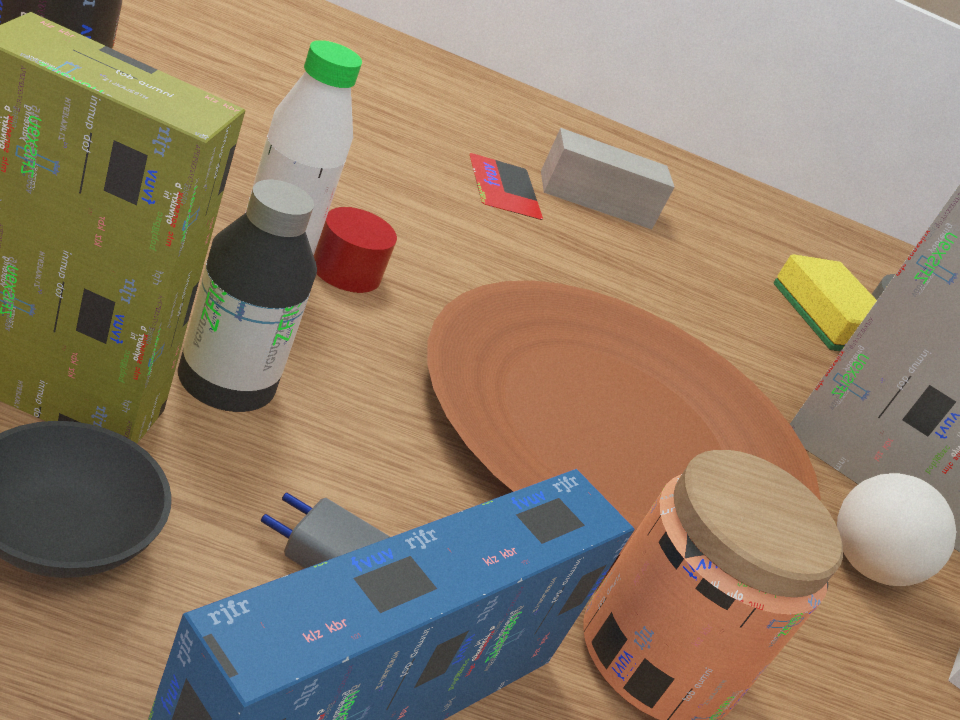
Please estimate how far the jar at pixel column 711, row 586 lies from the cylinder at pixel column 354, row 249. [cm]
32.5 cm
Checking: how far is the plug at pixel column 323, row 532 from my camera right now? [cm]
49.6 cm
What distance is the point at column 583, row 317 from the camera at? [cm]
75.4 cm
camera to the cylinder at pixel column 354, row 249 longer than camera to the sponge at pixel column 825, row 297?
No
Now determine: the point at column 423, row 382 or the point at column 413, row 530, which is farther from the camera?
The point at column 423, row 382
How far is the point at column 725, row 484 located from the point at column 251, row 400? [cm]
24.6 cm
